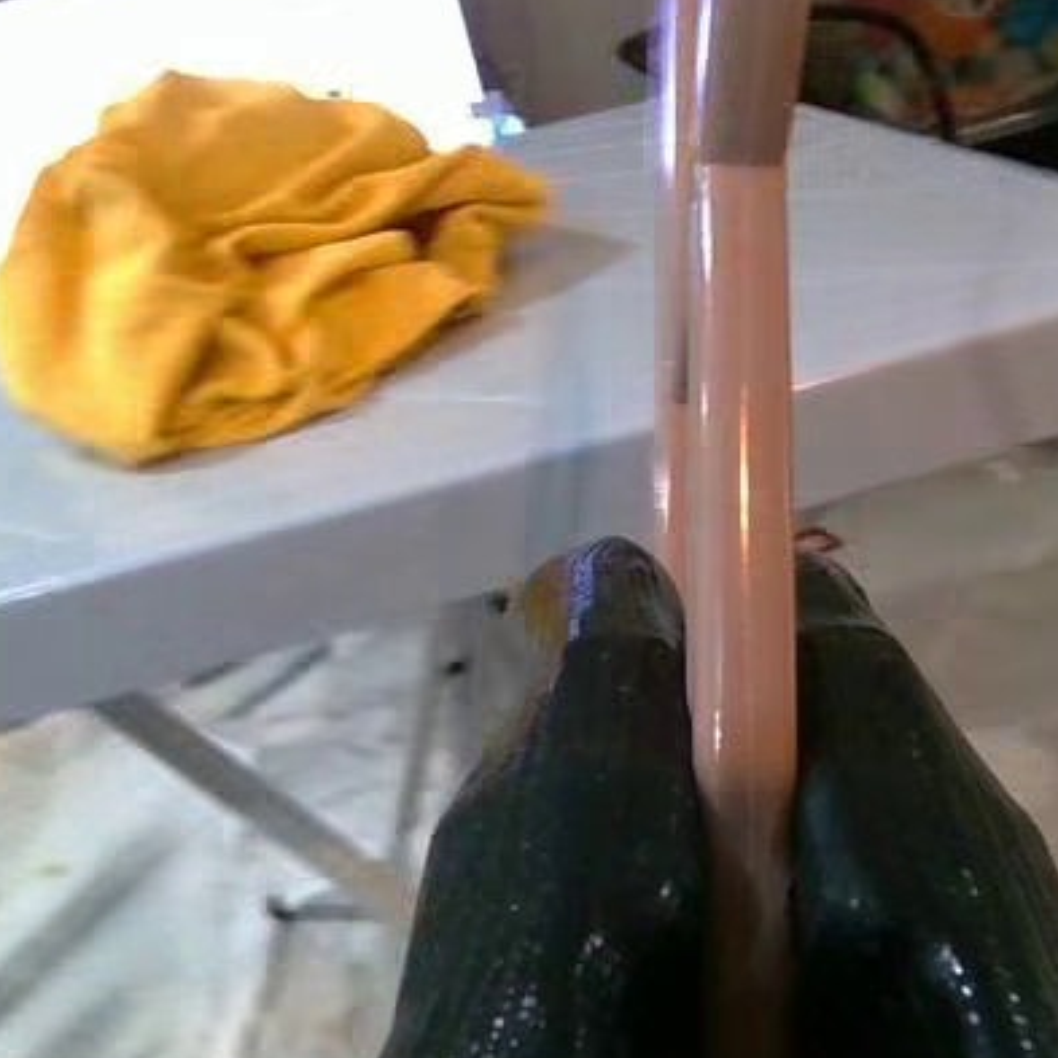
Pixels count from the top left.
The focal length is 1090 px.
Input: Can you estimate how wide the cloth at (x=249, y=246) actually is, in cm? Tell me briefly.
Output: Width-wise, the cloth at (x=249, y=246) comes in at 15 cm.
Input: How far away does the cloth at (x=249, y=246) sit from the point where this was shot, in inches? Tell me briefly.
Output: Looking through the camera, the cloth at (x=249, y=246) is about 15 in away.
